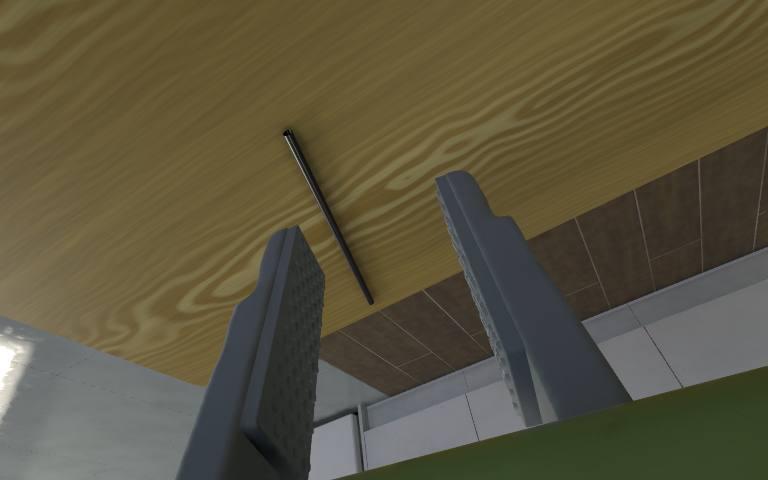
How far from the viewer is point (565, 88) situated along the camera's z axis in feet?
0.82

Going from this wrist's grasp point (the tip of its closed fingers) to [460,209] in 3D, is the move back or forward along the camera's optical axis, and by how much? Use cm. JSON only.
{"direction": "back", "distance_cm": 3.7}

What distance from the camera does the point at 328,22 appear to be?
205 mm

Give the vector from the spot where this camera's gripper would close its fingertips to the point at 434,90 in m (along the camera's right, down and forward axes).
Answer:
(0.031, -0.074, 0.093)

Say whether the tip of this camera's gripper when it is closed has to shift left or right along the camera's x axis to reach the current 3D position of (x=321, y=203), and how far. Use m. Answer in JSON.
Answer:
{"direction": "left", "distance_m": 0.037}

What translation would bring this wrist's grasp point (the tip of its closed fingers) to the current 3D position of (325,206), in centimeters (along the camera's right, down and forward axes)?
(-3.5, -1.3, 13.7)

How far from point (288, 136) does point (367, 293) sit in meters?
0.16

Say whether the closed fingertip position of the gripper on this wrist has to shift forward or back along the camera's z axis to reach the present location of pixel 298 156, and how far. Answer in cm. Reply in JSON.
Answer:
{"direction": "forward", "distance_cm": 10.5}

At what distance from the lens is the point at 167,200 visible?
26.7 centimetres

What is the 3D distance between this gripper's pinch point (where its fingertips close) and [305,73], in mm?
114

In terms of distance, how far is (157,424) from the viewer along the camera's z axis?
220.6 cm

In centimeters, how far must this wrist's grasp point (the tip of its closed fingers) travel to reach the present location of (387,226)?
16.7

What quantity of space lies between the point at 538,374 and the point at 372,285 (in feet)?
0.99

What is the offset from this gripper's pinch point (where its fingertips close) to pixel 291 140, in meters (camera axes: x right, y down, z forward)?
(-0.049, -0.047, 0.096)

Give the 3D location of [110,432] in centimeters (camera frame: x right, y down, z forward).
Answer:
(-138.9, 97.8, 219.3)

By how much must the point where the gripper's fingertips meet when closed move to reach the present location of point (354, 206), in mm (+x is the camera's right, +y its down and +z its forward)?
(-17, -14, 148)

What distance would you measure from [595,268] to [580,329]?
6.189 ft

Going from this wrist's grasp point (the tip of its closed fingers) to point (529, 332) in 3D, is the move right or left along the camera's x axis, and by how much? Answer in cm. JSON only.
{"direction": "right", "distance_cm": 2.6}

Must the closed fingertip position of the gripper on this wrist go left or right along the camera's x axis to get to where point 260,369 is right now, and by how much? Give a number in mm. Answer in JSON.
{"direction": "left", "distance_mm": 21}

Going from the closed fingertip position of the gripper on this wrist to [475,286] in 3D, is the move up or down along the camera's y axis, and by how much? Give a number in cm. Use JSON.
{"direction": "down", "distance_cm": 1.8}
